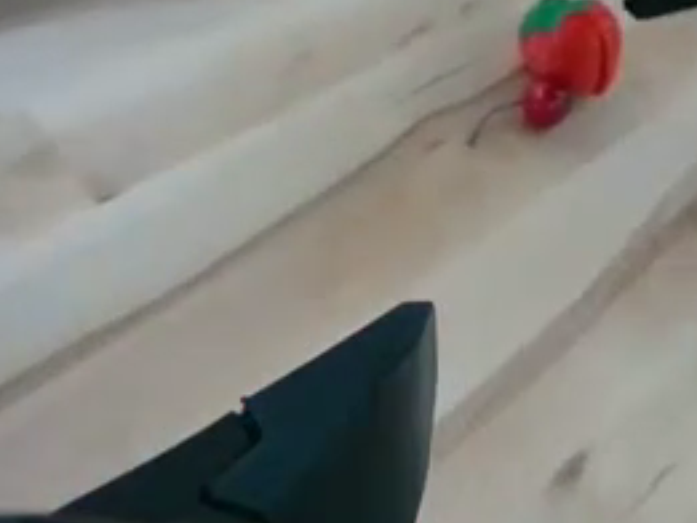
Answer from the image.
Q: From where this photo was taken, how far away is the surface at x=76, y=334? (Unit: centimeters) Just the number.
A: 30.6
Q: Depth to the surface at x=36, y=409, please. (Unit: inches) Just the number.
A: 11.6
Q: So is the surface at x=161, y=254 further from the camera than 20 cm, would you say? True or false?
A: True
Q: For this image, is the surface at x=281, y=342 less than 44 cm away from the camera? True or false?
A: True
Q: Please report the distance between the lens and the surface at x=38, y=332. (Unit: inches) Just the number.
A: 11.9
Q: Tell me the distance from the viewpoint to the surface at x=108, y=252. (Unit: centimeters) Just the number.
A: 31.8
